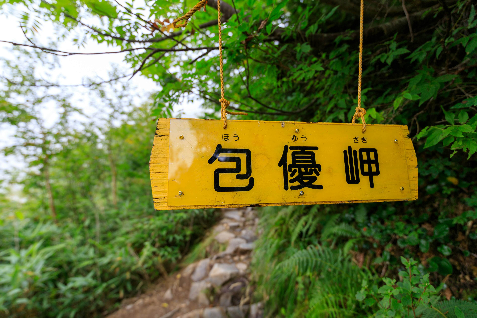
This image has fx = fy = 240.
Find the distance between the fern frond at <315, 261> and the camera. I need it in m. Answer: 0.951 metres.
